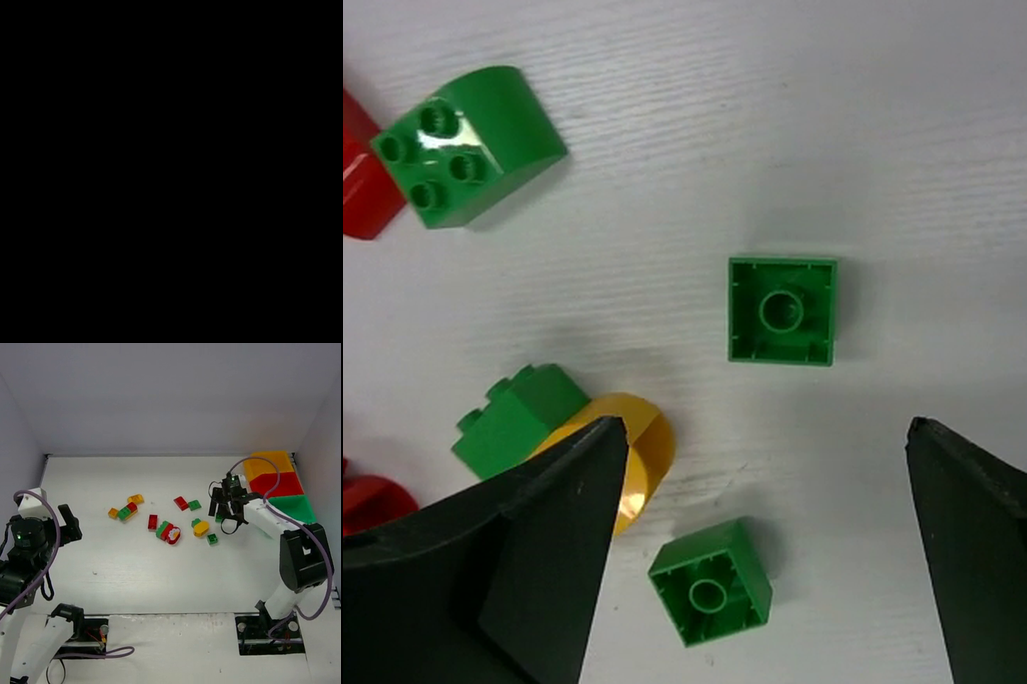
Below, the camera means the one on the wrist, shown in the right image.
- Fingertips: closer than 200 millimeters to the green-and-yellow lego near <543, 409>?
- yes
